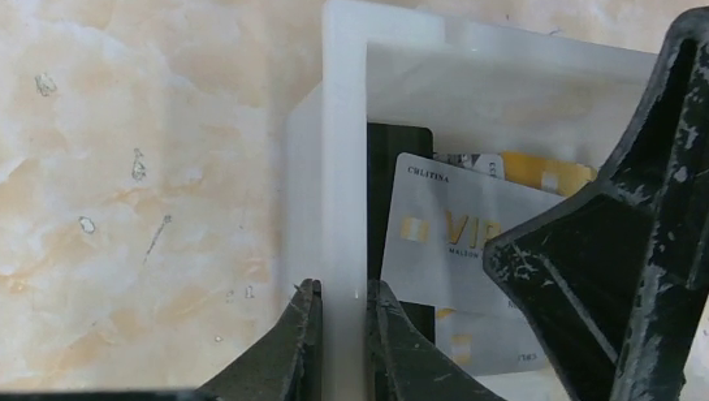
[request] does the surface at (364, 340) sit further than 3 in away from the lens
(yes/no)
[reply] yes
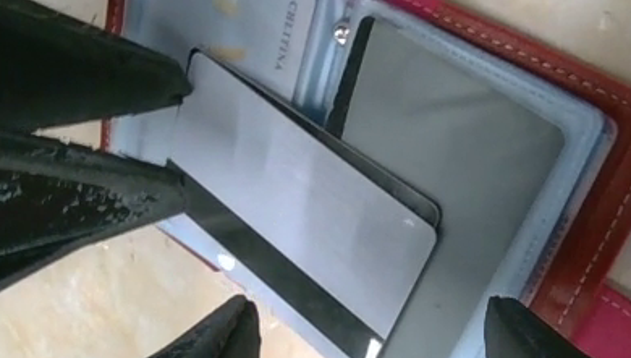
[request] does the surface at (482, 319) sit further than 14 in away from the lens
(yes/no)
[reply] no
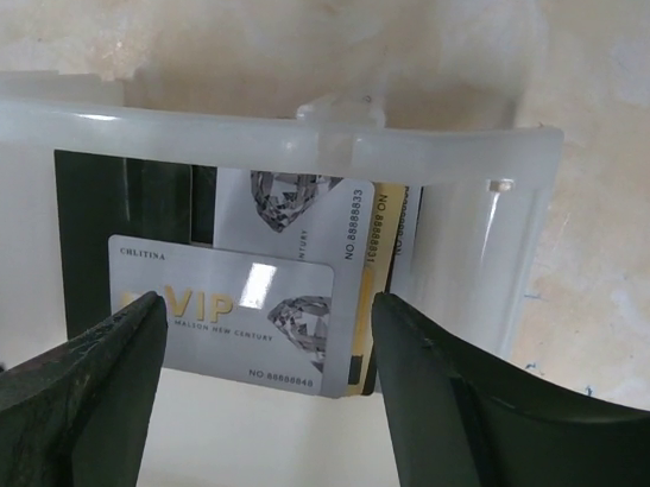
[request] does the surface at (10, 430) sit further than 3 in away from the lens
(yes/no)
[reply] no
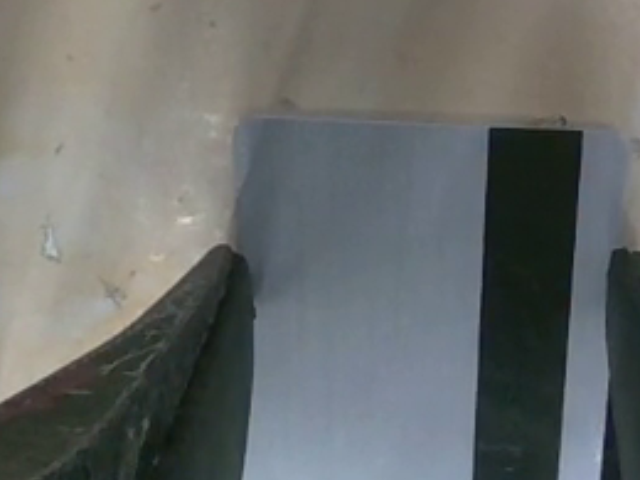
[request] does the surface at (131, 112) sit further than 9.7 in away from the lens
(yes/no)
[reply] no
